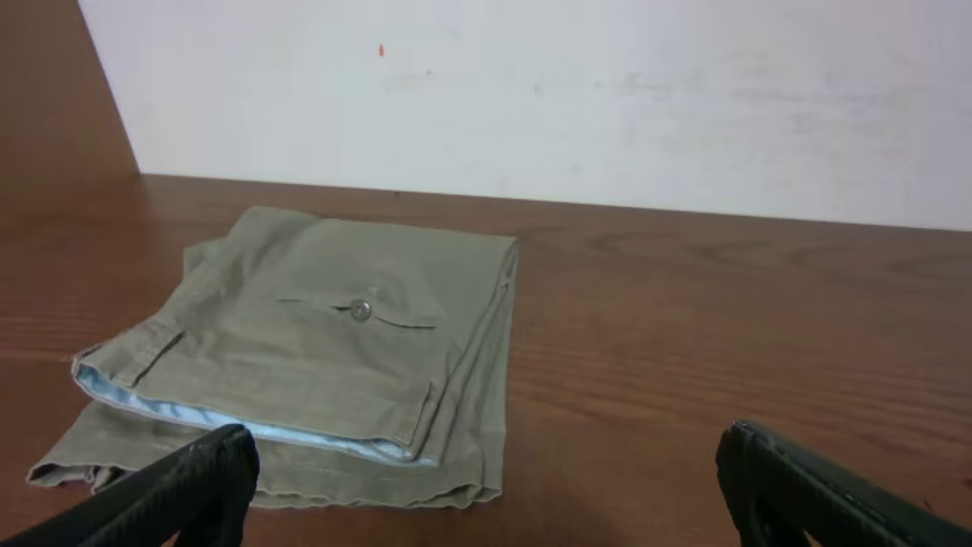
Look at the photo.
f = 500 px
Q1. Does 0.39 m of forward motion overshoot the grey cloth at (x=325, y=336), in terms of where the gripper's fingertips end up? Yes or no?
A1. yes

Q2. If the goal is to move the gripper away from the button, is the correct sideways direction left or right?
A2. right

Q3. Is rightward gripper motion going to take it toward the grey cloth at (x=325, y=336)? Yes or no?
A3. no

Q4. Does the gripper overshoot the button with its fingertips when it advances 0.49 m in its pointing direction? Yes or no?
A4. yes

